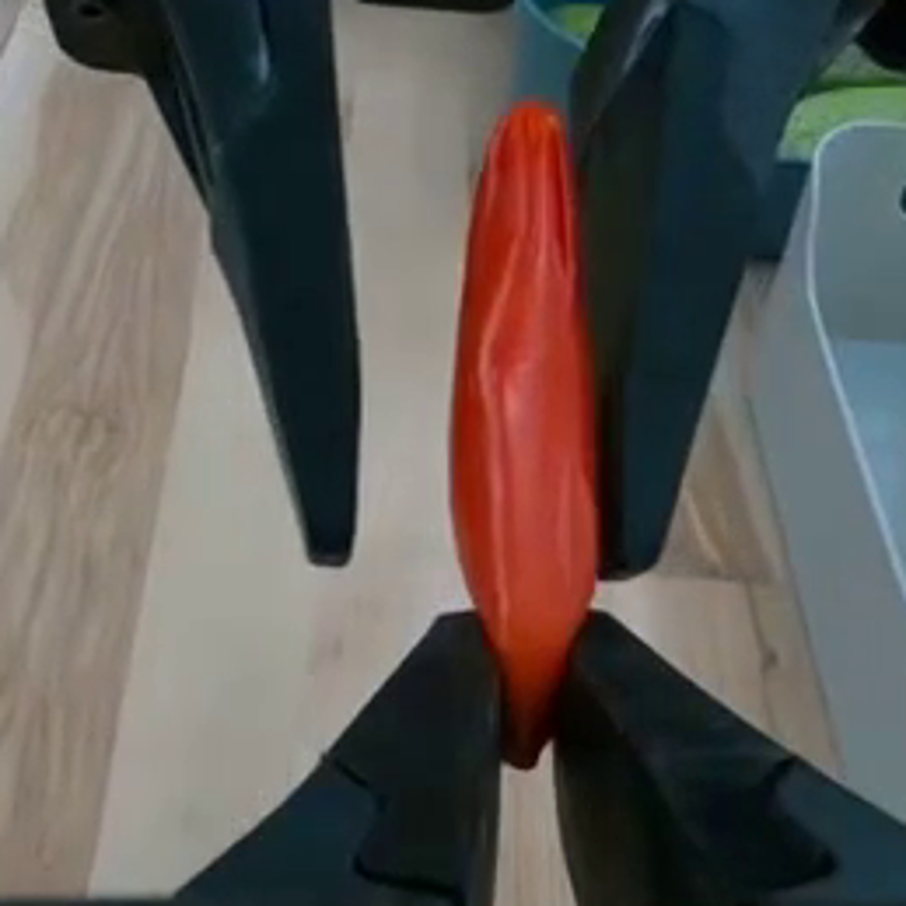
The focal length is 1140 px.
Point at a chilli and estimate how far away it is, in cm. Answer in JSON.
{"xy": [526, 669], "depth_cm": 9.6}
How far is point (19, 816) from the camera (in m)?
0.255
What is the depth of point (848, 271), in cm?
35.4
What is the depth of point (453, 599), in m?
0.303
